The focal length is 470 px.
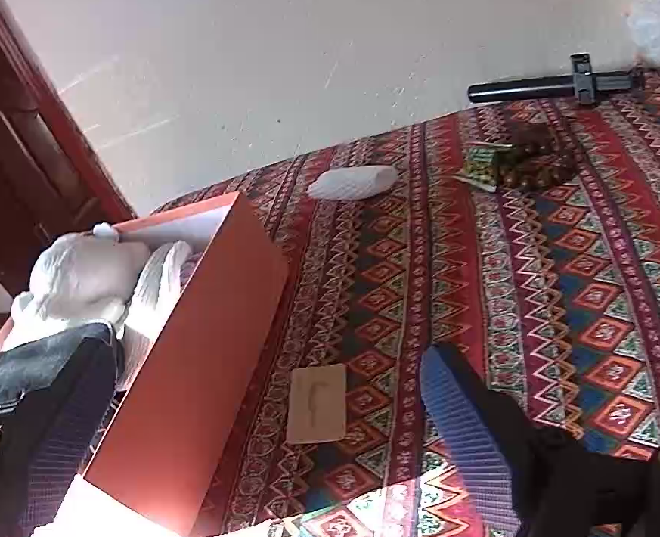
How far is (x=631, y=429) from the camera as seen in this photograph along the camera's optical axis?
27.4 centimetres

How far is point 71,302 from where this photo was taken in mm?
470

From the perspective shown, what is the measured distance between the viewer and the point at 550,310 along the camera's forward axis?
38.4cm

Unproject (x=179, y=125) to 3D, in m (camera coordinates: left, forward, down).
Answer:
(0.313, 0.905, -0.297)

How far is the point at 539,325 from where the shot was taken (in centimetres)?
37.7

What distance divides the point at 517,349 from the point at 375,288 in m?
0.174

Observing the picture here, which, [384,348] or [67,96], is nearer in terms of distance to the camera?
[384,348]

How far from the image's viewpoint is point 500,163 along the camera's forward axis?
54.4 cm

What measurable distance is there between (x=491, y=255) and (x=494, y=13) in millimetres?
457

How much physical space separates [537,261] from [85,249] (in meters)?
0.501

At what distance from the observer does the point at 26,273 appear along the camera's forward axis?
1570 millimetres

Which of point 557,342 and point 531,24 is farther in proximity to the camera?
point 531,24

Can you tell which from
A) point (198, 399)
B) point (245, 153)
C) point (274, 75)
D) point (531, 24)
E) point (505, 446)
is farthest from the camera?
point (245, 153)

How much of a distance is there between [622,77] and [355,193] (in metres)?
0.434

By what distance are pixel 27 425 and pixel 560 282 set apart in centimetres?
42.6

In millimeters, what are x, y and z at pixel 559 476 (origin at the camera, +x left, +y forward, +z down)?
(-43, 72, 39)

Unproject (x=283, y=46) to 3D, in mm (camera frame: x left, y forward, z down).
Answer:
(74, 756, -392)

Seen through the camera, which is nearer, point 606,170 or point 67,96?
point 606,170

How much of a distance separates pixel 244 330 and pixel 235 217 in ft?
0.382

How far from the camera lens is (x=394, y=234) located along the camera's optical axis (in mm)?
550

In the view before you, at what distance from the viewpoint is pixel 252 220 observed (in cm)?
50.2

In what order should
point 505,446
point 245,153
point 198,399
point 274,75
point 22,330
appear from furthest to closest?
point 245,153
point 274,75
point 22,330
point 198,399
point 505,446

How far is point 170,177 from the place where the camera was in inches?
39.57
